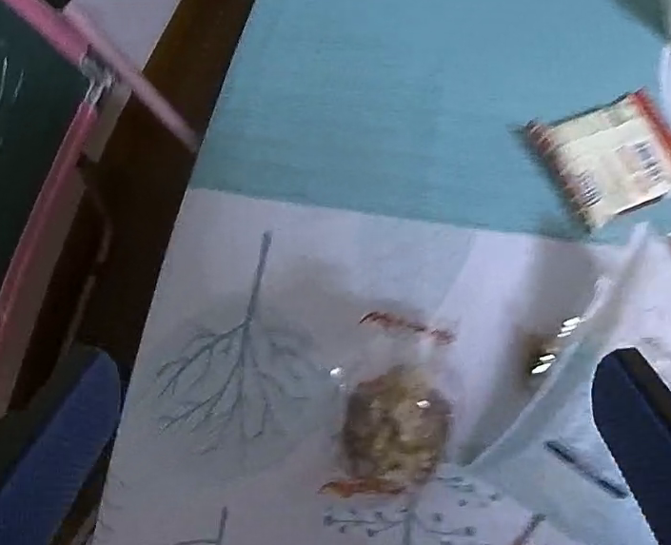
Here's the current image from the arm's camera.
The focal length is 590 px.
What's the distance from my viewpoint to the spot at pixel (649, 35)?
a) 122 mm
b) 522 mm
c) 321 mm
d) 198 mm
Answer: c
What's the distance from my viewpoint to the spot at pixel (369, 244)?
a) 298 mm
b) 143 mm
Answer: a
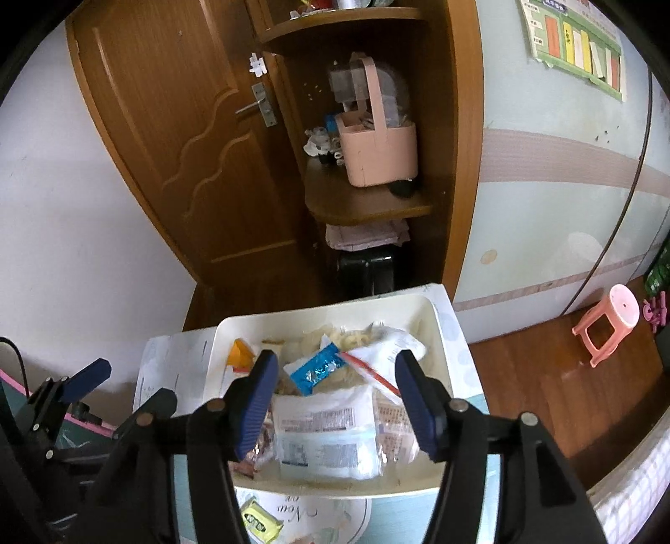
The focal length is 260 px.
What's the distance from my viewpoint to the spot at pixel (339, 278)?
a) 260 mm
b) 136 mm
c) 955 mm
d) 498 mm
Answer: c
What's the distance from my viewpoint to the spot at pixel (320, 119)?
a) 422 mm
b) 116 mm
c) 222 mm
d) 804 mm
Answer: d
